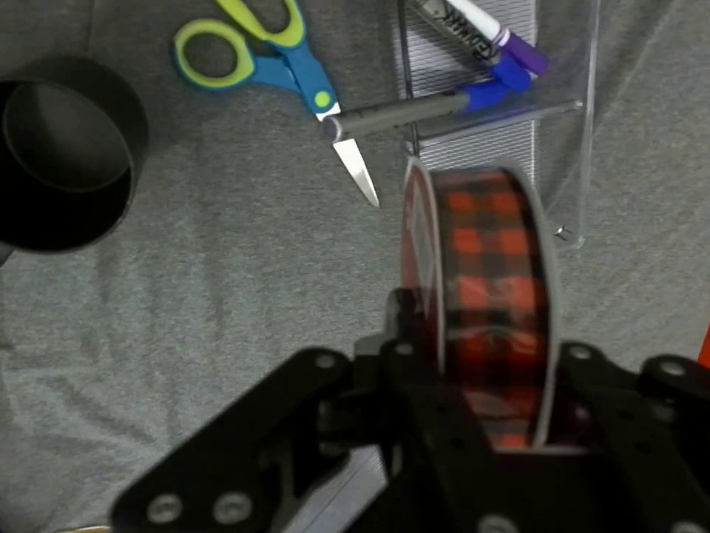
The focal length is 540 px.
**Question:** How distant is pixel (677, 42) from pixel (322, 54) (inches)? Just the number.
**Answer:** 11.1

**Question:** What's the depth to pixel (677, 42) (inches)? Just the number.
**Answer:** 16.5

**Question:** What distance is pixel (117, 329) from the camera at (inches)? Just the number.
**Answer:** 16.0

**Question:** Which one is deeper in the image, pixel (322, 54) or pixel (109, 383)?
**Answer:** pixel (109, 383)

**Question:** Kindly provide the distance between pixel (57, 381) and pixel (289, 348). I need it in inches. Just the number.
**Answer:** 6.9

